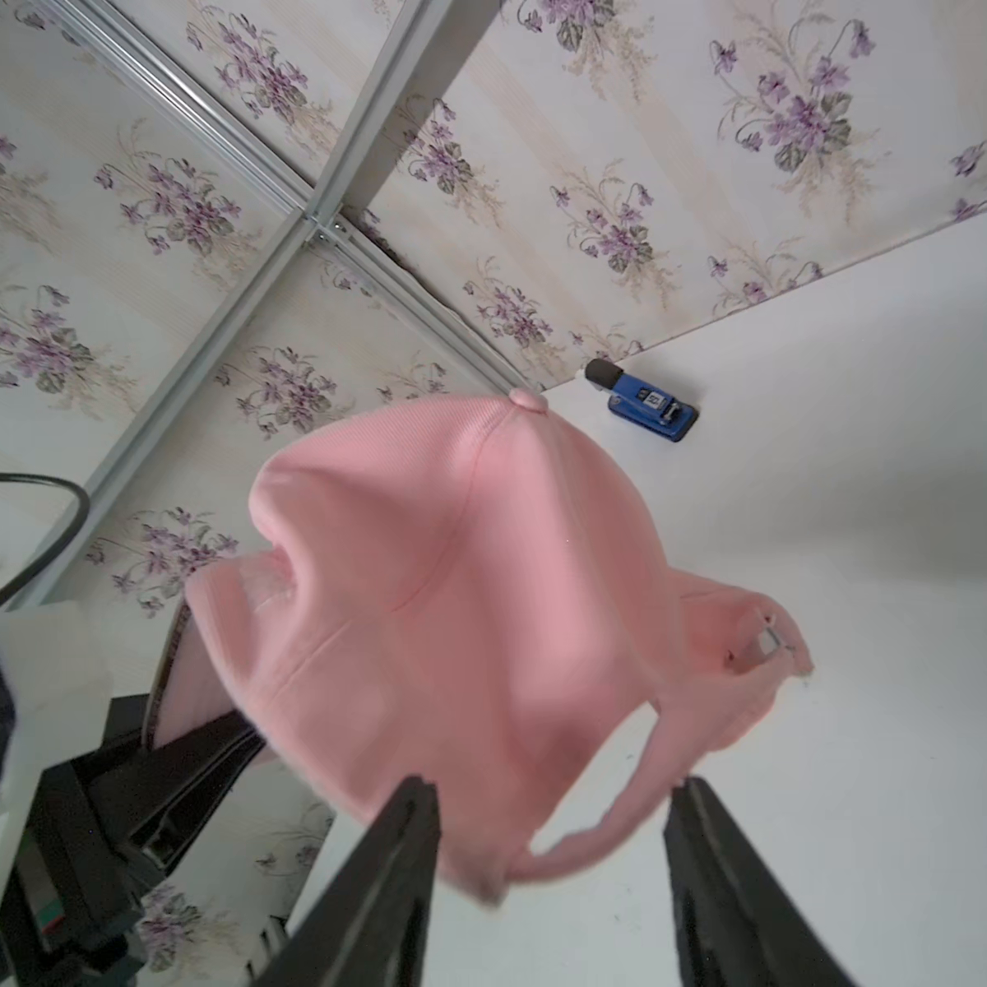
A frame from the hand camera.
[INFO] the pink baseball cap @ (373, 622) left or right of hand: left
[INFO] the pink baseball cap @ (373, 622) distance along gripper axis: 5 centimeters
